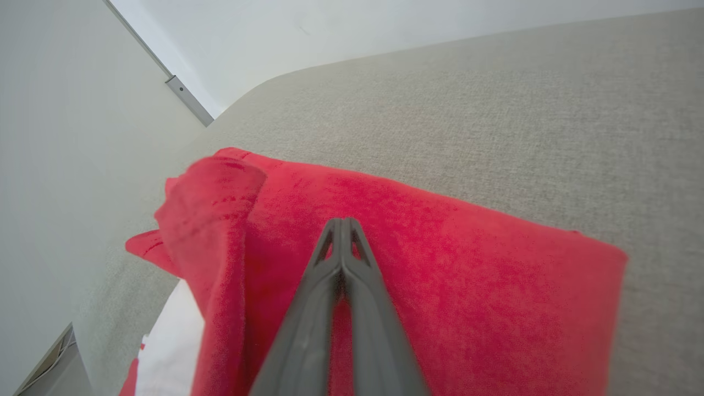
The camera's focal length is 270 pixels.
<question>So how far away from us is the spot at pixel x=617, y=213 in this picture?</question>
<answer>93 millimetres</answer>
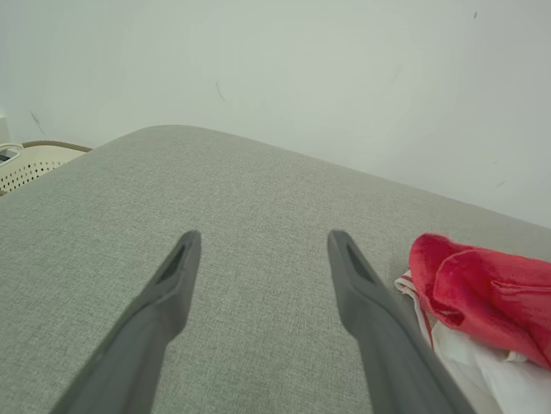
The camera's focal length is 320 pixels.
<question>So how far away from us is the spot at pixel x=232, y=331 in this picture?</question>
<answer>193 millimetres</answer>
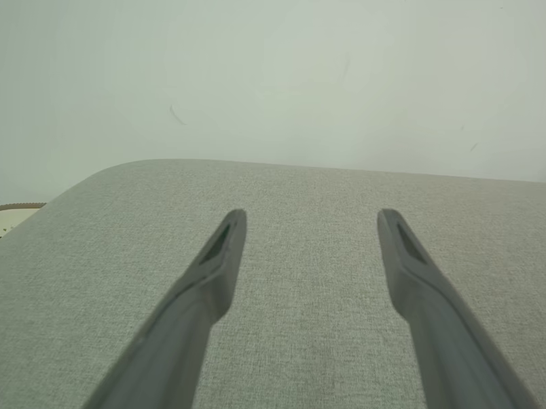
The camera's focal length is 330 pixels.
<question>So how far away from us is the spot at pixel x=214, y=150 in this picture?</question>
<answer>636 millimetres</answer>
